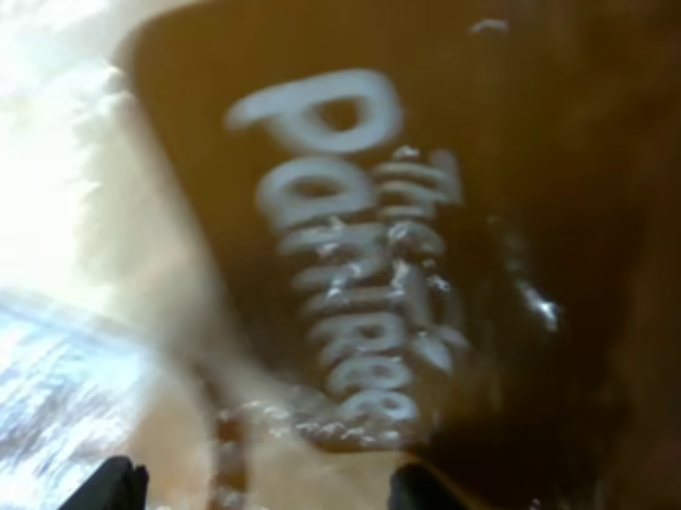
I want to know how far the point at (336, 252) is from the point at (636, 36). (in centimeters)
4.2
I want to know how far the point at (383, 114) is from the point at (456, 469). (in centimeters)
5.4
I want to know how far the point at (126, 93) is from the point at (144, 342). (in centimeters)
4.3
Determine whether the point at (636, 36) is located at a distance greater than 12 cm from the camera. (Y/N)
N
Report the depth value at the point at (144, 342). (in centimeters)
10.7
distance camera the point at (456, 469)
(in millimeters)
95
